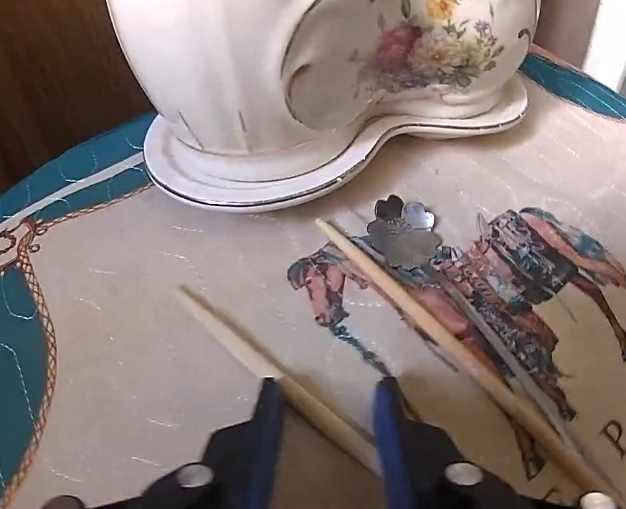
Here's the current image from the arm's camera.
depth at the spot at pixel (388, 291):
14.9 cm
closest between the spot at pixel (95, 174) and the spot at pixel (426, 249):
the spot at pixel (426, 249)
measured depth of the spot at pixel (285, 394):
12.6 cm
